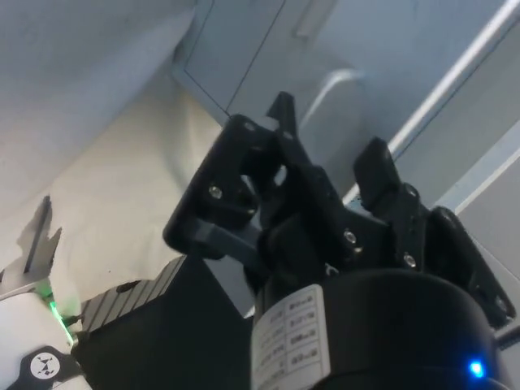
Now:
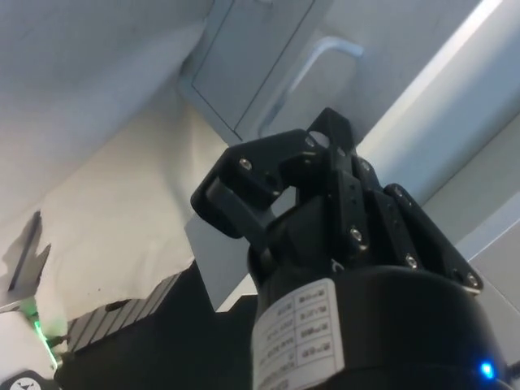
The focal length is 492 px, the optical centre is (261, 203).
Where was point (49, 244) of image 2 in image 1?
[60, 228]
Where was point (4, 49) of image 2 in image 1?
[8, 45]
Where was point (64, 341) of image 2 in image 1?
[79, 320]
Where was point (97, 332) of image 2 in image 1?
[110, 313]
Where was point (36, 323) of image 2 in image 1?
[52, 304]
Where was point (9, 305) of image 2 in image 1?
[25, 287]
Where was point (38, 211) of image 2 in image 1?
[48, 196]
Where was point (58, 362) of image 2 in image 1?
[74, 340]
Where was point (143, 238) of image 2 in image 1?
[148, 220]
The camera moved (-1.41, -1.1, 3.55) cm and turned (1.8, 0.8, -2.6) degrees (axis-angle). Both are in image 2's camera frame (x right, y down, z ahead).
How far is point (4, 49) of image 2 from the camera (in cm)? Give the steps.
Same point in image 1: (8, 45)
Lens distortion: small
Without the rotation = (8, 45) rotated by (-1.8, -0.8, 2.6) degrees = (9, 49)
Parallax in x = 9 − 4 = 5 px, too small to triangulate
Depth by eye ≈ 38.7 cm
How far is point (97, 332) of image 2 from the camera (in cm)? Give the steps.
Same point in image 1: (110, 313)
Lens distortion: small
Without the rotation = (110, 313) rotated by (-1.8, -0.8, 2.6) degrees = (96, 323)
Parallax in y = 323 − 332 = -9 px, too small to triangulate
Depth by eye ≈ 103.8 cm
